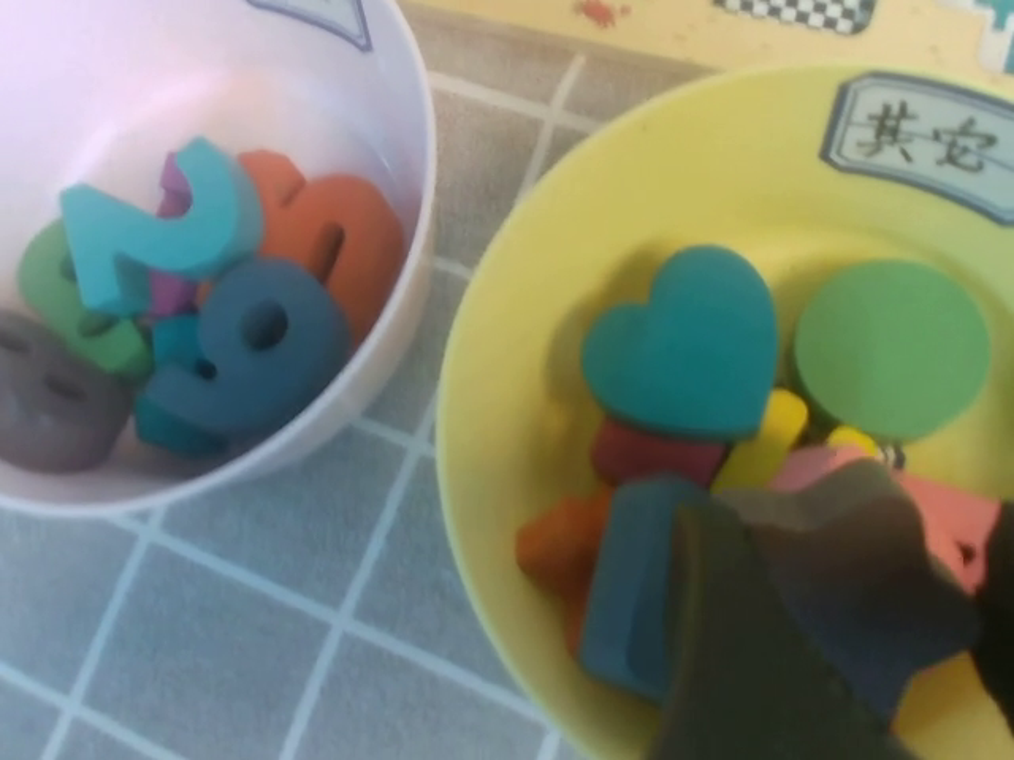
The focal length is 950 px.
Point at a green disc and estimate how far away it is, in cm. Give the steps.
Pixel: (891, 347)
Edges: (825, 283), (958, 415)
Size in the image = √((958 − 825)² + (415 − 283)²) = 187 px
True size ≈ 3.3 cm
Distance = focal length × true size / size in the image = 950 × 3.3 / 187 = 16.8 cm
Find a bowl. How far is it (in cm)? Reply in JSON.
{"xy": [507, 366], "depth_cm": 17.3}
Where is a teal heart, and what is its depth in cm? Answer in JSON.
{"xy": [691, 341], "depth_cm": 17.1}
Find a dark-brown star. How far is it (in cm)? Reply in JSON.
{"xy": [848, 578], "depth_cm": 12.0}
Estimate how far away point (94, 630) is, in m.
0.21
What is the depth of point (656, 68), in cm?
20.9
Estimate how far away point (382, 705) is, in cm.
19.3
